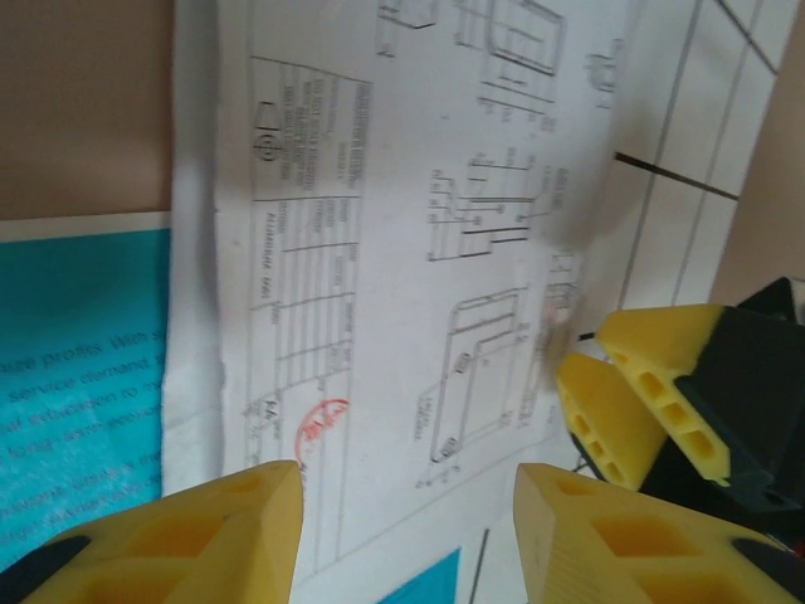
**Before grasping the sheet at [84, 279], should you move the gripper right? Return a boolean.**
False

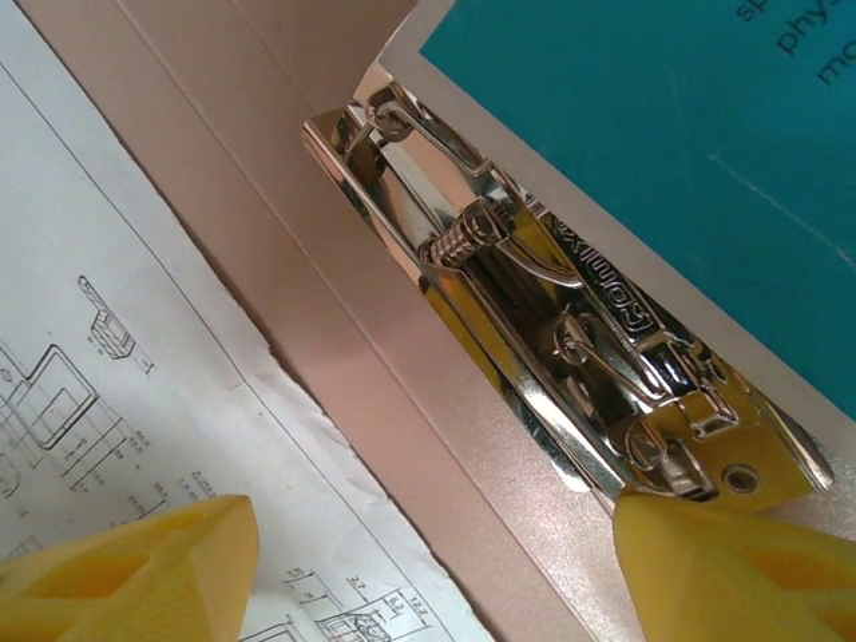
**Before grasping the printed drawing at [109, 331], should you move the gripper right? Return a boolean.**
False

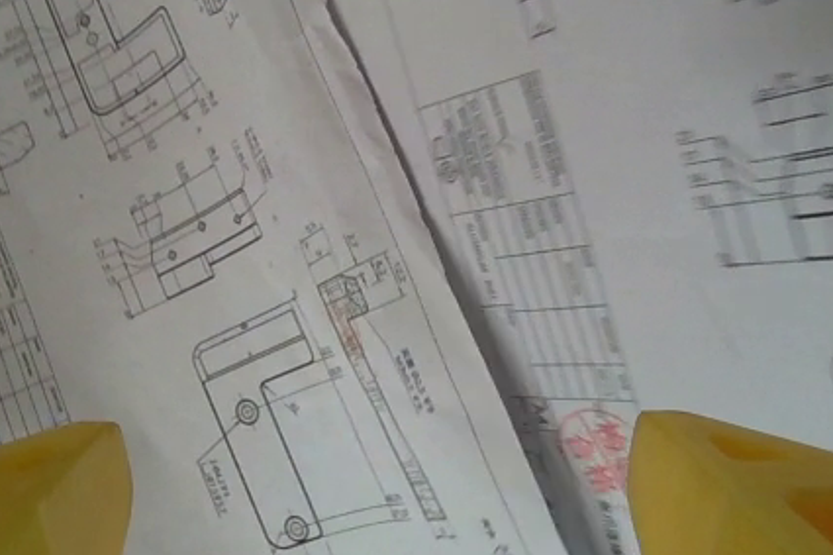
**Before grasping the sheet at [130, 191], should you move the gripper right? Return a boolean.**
False

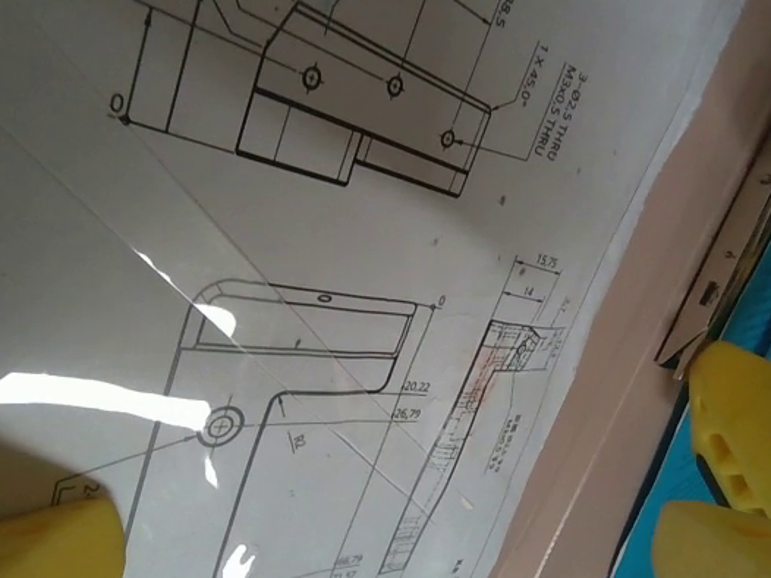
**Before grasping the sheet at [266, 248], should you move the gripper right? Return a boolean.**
False

